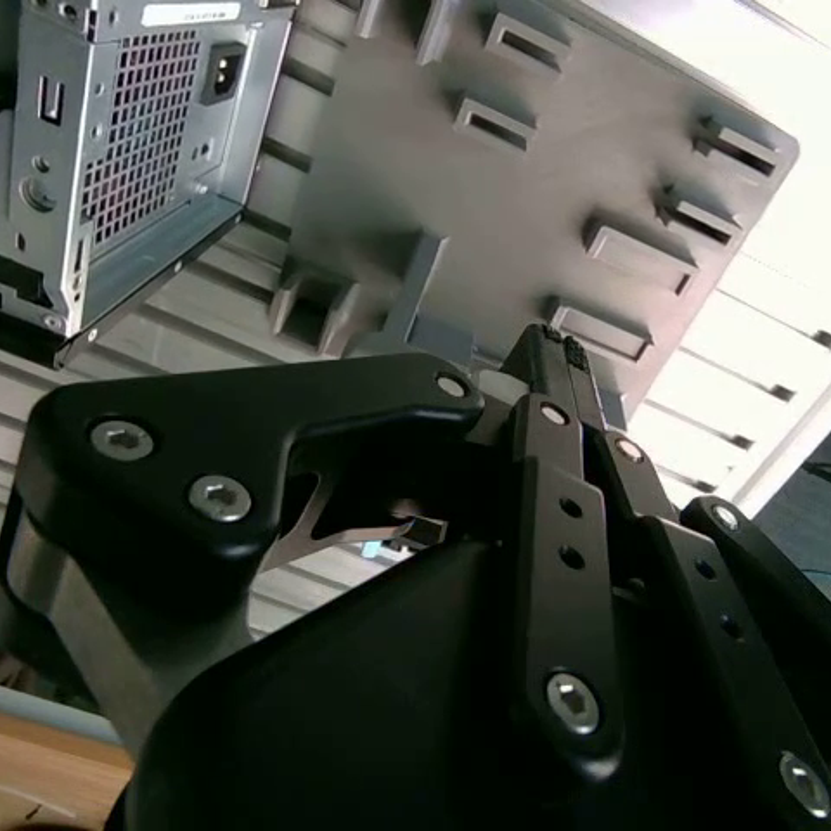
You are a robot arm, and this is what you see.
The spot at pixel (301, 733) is 32.4 cm above the table.
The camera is 35.8 cm above the table.
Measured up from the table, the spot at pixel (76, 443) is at 30.1 cm.
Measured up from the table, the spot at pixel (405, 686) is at 31.6 cm.
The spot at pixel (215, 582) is 30.9 cm above the table.
